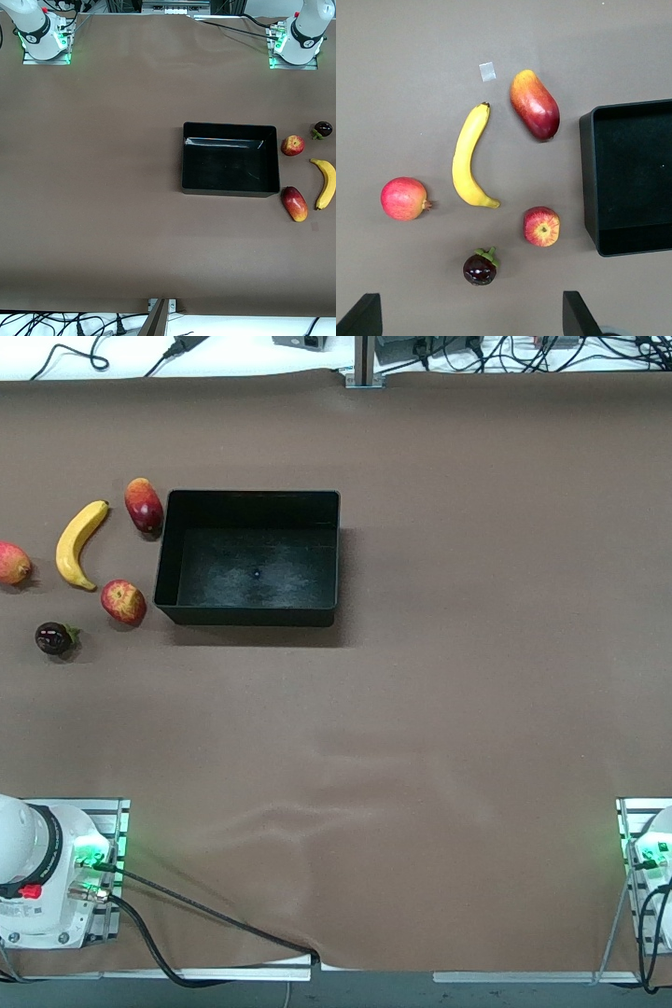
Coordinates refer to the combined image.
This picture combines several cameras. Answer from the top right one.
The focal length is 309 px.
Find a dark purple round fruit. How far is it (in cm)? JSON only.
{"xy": [480, 268], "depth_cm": 55.2}
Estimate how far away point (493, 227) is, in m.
0.591
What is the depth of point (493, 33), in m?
0.528
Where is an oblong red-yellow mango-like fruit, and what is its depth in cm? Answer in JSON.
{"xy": [534, 105], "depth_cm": 49.8}
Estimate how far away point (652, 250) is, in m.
0.485
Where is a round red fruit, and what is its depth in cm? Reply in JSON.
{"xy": [403, 199], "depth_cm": 51.1}
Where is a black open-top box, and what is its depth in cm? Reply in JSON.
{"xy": [591, 180], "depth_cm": 49.6}
